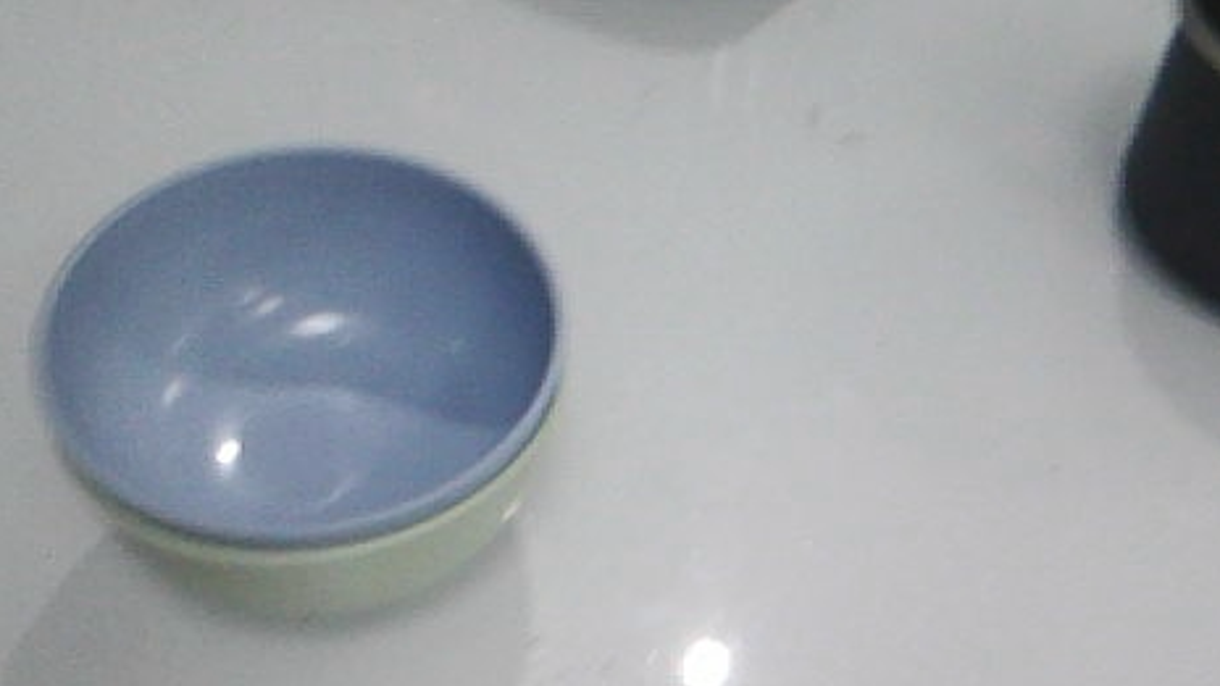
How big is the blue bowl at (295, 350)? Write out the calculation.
True size ≈ 13.3 cm
Edge pixels: (38, 349), (558, 349)
Size in pixels = 558 − 38 = 520 px
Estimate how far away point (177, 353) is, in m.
0.383
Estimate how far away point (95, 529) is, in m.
0.386
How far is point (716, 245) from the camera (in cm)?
50.5
